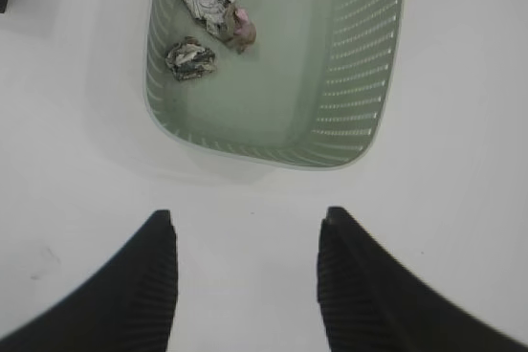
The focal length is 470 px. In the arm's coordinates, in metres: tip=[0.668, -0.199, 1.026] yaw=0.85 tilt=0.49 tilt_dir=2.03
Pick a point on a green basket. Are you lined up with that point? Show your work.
Green basket: at (373, 37)
Going straight down, the gripper lands at: (176, 165)
Offset right in the picture ≈ 0.136 m
Offset up in the picture ≈ 0.091 m
Picture right, in the arm's axes = (cos(yaw), sin(yaw)) = (cos(0.85), sin(0.85)) = (0.660, 0.751)
Picture up, in the arm's axes = (-sin(yaw), cos(yaw)) = (-0.751, 0.660)
Move = offset right × picture right + offset up × picture up = 0.136 × (0.660, 0.751) + 0.091 × (-0.751, 0.660) = (0.021, 0.162) m
Target = tip + move = (0.668, -0.199) + (0.021, 0.162) = (0.689, -0.037) m
Length of the move = √(0.021² + 0.162²) = 0.163 m
Lined up (within 0.02 m)? 0.163 ≥ 0.02, so no
